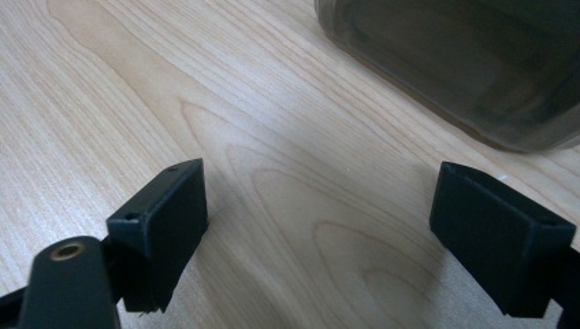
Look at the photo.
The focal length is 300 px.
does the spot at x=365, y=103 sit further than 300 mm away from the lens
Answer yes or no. no
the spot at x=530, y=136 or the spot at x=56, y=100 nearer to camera the spot at x=530, y=136
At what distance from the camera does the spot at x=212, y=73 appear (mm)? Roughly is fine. approx. 135 mm
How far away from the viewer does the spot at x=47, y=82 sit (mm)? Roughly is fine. approx. 133 mm
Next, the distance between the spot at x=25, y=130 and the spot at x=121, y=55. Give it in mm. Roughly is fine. approx. 51 mm
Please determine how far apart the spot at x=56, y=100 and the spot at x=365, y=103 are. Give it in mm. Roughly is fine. approx. 133 mm
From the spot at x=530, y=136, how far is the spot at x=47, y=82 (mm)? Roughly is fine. approx. 198 mm
